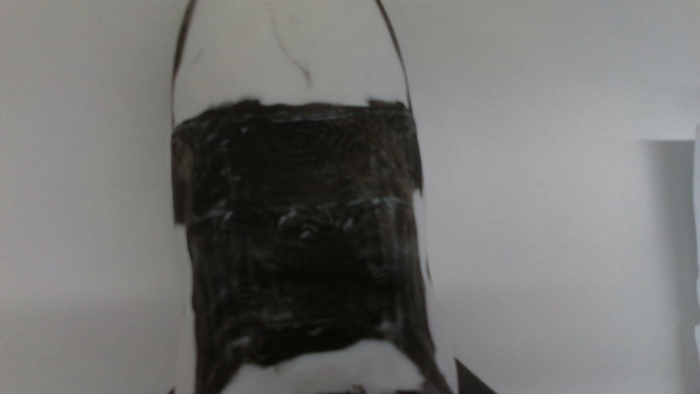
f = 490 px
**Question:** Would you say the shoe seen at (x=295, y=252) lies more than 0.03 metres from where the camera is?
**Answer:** Yes.

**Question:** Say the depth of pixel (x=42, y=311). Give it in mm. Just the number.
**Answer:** 131

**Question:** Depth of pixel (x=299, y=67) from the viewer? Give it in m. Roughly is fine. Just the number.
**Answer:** 0.09

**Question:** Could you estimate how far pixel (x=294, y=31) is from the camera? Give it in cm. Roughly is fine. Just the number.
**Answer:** 9

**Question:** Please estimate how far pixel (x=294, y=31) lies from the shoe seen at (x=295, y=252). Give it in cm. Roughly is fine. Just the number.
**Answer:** 4

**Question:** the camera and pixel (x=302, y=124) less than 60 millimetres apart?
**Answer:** No.

